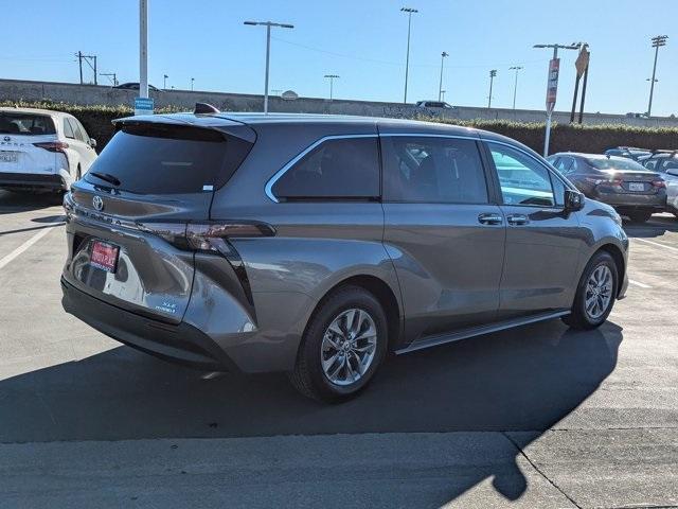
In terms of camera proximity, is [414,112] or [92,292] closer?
[92,292]

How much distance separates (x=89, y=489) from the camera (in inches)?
121

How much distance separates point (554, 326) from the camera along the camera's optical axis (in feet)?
20.1

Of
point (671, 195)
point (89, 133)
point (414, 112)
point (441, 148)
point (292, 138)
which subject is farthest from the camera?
point (414, 112)

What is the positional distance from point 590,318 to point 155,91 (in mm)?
39260

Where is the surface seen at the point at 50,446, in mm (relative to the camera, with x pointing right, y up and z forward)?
(-1517, -1011, 3430)

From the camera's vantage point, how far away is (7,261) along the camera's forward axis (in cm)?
764

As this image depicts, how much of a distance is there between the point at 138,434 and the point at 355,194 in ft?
6.16

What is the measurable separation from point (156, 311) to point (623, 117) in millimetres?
57568

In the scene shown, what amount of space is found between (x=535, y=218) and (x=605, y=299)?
4.65ft

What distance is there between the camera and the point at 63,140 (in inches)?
460

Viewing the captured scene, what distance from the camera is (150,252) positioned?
353cm

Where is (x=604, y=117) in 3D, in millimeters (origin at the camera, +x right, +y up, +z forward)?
(21986, 11366, 54062)

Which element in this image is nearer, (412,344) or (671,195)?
(412,344)

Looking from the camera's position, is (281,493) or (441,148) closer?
(281,493)

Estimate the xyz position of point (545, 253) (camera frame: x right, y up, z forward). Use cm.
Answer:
(165, 0, 523)

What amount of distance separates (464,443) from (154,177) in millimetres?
2340

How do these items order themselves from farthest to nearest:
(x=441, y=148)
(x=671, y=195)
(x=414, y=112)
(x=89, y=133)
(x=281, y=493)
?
1. (x=414, y=112)
2. (x=89, y=133)
3. (x=671, y=195)
4. (x=441, y=148)
5. (x=281, y=493)

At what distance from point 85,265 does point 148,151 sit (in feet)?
2.66

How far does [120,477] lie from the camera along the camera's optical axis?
317 cm

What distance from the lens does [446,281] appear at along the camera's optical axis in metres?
4.50

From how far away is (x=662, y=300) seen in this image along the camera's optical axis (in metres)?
7.23

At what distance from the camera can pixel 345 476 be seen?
3.28m
